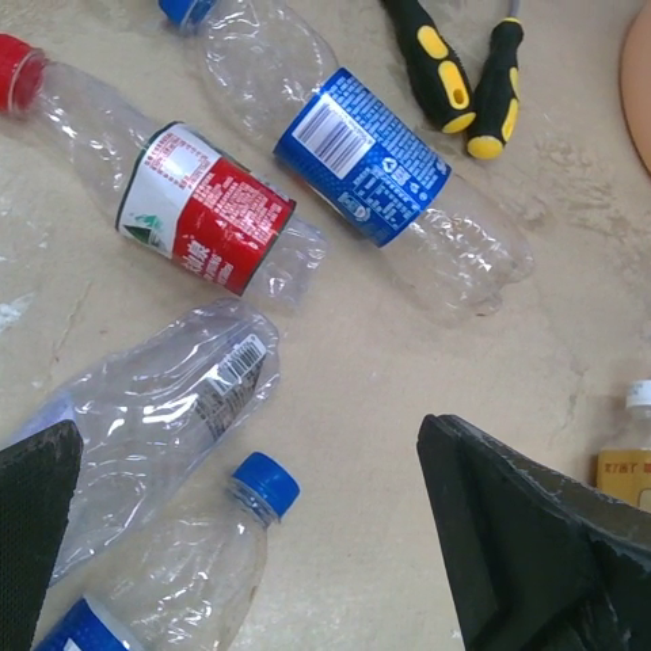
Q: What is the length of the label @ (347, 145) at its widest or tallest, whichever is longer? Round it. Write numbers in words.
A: seven centimetres
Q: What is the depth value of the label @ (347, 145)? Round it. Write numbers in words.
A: twenty-eight centimetres
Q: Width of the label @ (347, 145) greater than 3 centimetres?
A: yes
